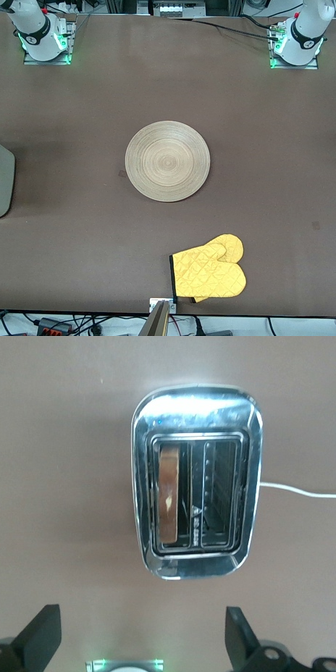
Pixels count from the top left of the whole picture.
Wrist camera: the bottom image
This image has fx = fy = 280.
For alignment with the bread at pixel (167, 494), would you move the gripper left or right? Right.
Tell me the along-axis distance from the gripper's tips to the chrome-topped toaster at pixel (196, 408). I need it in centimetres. 15.7 cm.
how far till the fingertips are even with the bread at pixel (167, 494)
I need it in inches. 7.2 in.
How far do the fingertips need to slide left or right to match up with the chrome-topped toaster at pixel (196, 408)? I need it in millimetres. Right by 47 mm.
